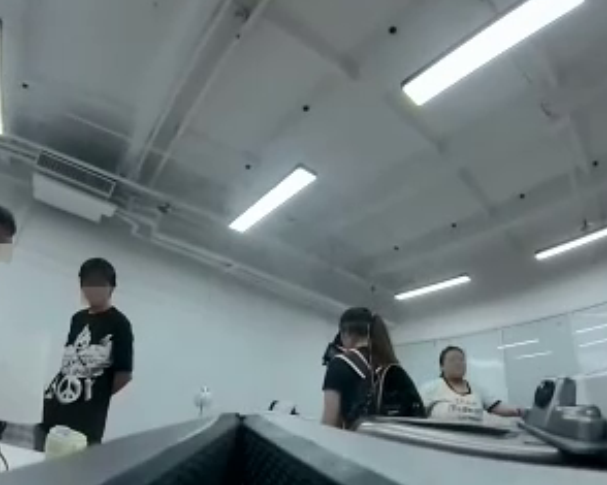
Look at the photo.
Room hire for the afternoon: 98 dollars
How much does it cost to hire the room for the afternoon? 98 dollars
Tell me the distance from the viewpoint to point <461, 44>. Somewhere near 152 centimetres.
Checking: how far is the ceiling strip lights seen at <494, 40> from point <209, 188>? Estimated: 328 centimetres.
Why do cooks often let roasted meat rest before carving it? Resting lets the juices settle back into the meat so it stays moist when cut.
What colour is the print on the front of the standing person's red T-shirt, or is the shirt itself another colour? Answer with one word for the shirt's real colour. Black
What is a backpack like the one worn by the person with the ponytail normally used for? It is used for carrying belongings on your back.
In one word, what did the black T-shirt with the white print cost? Unknown
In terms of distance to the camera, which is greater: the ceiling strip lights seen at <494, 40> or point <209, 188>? That would be point <209, 188>.
